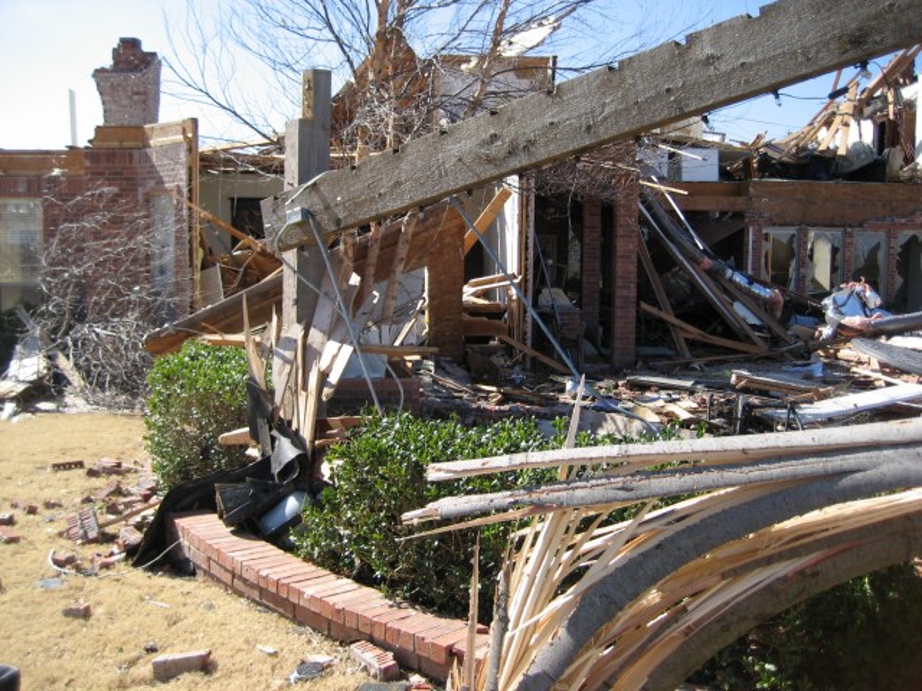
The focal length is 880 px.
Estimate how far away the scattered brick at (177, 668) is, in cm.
402.7
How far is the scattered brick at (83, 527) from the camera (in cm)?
617.0
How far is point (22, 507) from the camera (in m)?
6.766
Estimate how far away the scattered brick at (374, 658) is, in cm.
387.7
